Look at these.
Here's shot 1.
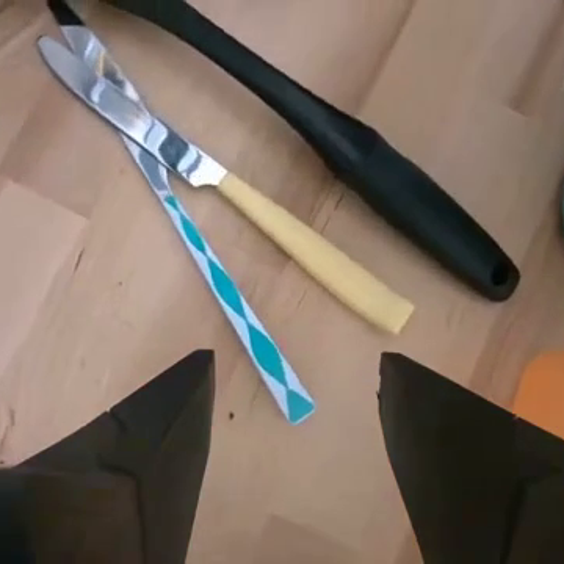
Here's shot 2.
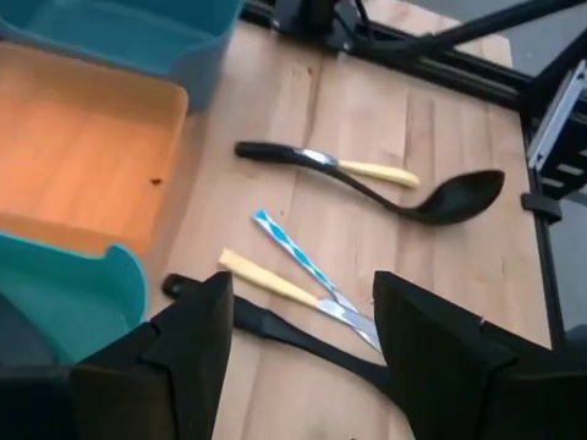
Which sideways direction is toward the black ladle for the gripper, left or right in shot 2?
right
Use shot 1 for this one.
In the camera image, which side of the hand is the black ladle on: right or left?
right
